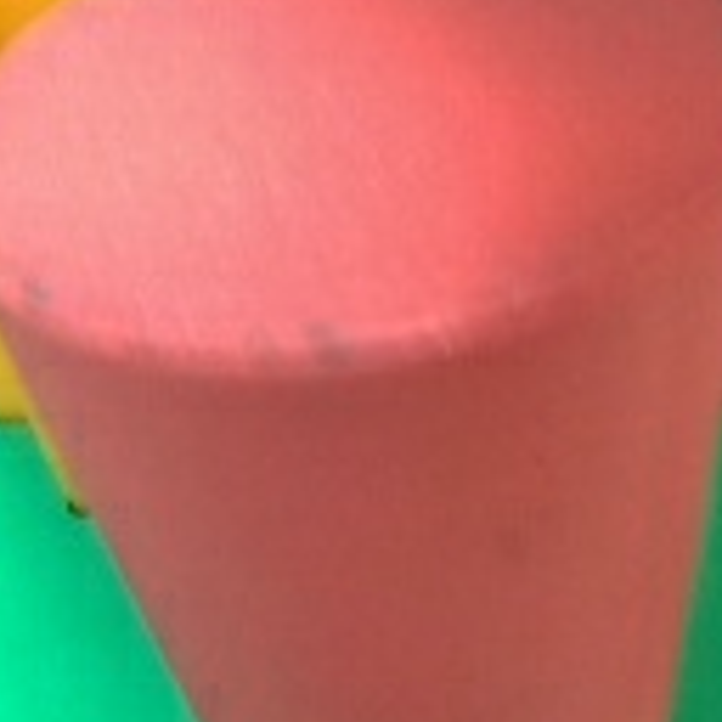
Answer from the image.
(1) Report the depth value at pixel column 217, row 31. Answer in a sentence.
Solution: The camera is 2.5 inches from pixel column 217, row 31.
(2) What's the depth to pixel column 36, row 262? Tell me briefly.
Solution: 2.1 inches, roughly.
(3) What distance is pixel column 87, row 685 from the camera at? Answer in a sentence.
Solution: The depth is 5.8 inches.
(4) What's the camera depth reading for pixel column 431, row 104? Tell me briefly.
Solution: Roughly 2.3 inches.
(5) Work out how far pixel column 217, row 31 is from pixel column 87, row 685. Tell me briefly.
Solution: Best guess: 4.2 inches.
